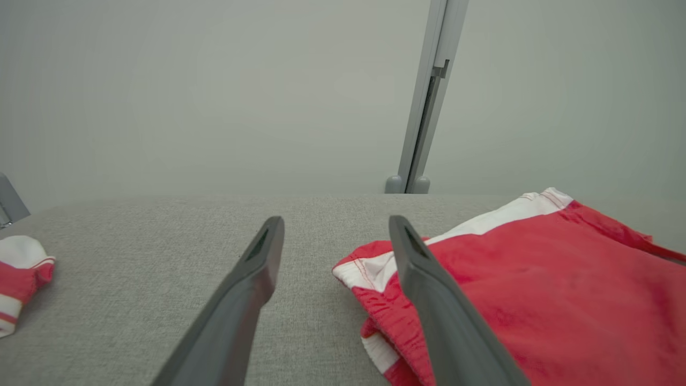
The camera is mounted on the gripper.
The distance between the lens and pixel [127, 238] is 236 mm.
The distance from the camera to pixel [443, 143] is 629 mm.
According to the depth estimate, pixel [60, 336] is 151 mm from the camera.
